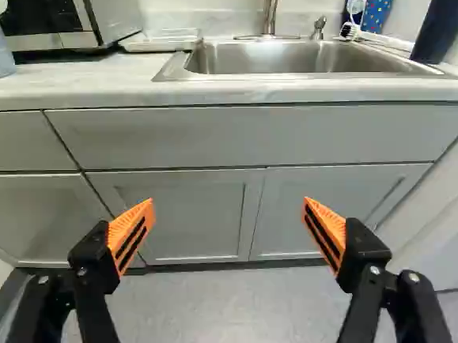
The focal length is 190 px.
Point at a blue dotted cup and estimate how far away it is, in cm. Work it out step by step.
Position in the image: (380, 2)
Endpoints: (365, 8), (389, 15)
Apparent size = sqrt((389 - 365)**2 + (15 - 8)**2) = 25 px
True size ~ 8.3 cm
Distance from the camera = focal length * true size / apparent size = 190 * 8.3 / 25 = 63.1 cm
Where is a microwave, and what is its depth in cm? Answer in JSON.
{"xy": [65, 6], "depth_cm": 40.0}
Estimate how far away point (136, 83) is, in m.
0.352
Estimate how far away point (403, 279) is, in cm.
10.1
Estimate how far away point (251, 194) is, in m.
0.533
